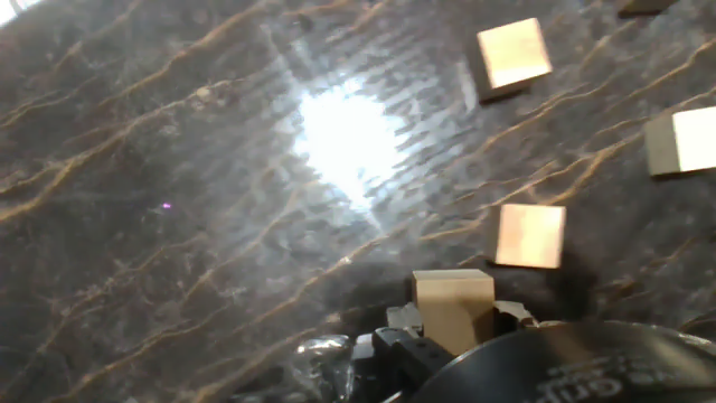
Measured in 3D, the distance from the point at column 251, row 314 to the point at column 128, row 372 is 3.0 inches.
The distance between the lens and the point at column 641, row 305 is 11.7 inches.
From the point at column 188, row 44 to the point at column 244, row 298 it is 5.9 inches.
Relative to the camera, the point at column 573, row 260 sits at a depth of 11.7 inches.
